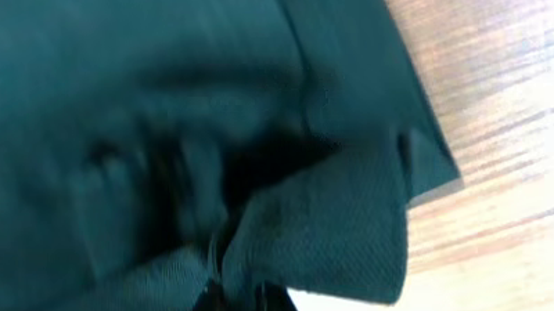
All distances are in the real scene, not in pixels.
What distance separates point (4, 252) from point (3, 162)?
0.041 meters

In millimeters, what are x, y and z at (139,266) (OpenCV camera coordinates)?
(-52, 42, 168)

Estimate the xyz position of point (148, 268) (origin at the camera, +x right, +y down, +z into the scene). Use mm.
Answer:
(-48, 42, 167)

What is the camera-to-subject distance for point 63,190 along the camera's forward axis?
0.167 metres

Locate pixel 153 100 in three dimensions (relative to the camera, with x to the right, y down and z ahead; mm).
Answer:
(-41, -18, 147)

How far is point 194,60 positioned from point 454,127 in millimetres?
84

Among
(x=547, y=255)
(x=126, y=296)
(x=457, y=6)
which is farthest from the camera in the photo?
(x=126, y=296)

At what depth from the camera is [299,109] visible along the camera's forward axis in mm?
141

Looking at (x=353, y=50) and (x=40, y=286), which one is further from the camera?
(x=40, y=286)

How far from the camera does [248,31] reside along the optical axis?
0.442 feet

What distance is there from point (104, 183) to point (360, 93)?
9.7 centimetres

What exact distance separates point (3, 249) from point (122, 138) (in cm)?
7.9

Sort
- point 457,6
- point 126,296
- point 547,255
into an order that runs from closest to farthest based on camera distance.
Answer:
1. point 457,6
2. point 547,255
3. point 126,296

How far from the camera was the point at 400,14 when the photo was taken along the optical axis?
13.2 cm

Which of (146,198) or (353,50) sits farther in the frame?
(146,198)

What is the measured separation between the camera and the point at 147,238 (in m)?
0.164

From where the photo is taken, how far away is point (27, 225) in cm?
17.5

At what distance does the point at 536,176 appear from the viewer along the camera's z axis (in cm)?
14.2

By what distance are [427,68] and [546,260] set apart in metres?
0.075

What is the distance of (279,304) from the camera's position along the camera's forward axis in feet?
0.258

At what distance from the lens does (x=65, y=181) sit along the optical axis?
0.166m

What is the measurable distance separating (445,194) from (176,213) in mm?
90

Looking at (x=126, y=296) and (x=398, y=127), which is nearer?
(x=398, y=127)
